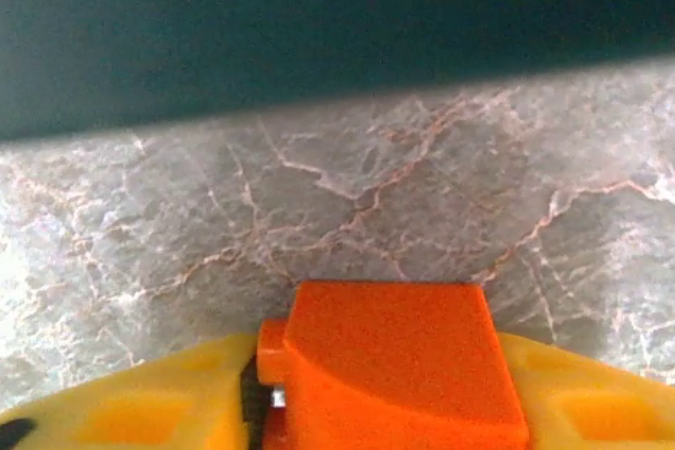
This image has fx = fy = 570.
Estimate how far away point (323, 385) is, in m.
0.072
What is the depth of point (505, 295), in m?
0.090
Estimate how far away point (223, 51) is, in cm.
8.1
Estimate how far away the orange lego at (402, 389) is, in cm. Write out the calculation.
True size ≈ 3.0 cm
Endpoints: (285, 389), (513, 389)
Size in pixels = 513 − 285 = 228 px
Distance from the camera = focal length × true size ÷ size in pixels = 570 × 3.0 ÷ 228 = 7.5 cm
